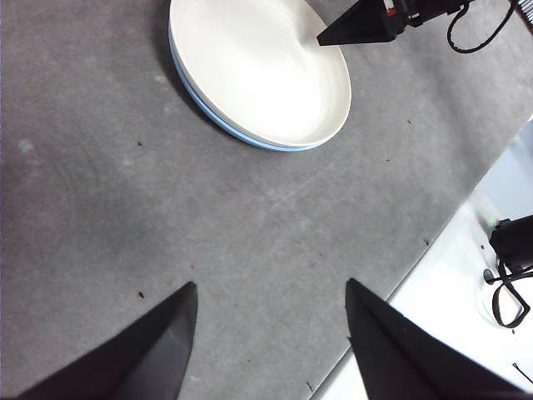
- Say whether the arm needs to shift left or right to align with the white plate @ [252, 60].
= left
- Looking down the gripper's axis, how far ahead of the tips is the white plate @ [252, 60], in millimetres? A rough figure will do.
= 321
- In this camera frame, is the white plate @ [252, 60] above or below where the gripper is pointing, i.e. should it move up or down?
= up
